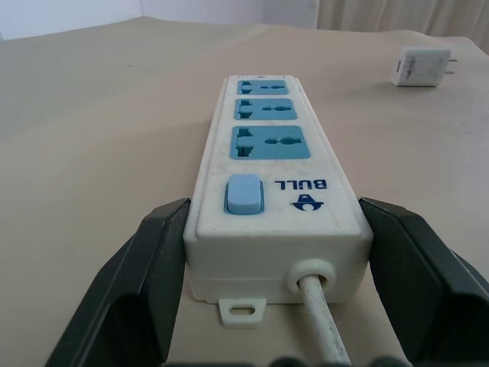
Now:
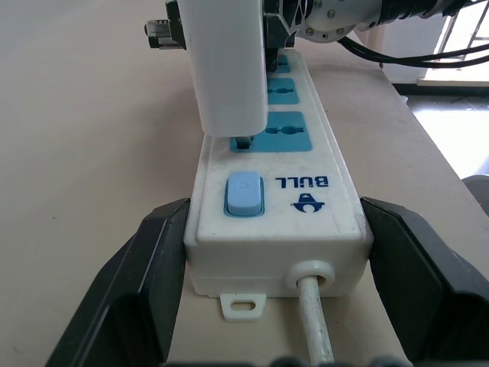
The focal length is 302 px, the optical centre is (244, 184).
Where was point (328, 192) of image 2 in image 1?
moved
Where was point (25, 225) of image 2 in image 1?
[179, 191]
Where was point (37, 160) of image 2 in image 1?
[186, 144]
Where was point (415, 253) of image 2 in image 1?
on the gripper
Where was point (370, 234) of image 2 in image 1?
on the gripper
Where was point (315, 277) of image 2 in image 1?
on the gripper
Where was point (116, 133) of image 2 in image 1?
hidden
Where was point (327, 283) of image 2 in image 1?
on the gripper
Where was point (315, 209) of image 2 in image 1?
moved
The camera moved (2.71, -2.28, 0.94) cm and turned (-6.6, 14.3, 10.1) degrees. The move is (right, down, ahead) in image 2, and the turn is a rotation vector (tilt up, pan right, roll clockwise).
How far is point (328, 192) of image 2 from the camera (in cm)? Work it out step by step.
In image 1: it moved, so can't triangulate
Depth by eye ≈ 10.2 cm
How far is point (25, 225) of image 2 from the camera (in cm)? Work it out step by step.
In image 1: (179, 191)
Lens distortion: small
Corrected for the turn = (179, 191) rotated by (6.6, -14.3, -10.1) degrees = (93, 175)
Shift in x = 93 - 25 = 68 px
Pixels from centre = 93 - 244 = -151 px
Depth = (focal length * move right - pixels from centre * move ahead) / shift = (302 * 2.71 - (-151) * 0.94) / 68 = (818.42 - (-141.94)) / 68 = 960.36 / 68 = 14.1 cm
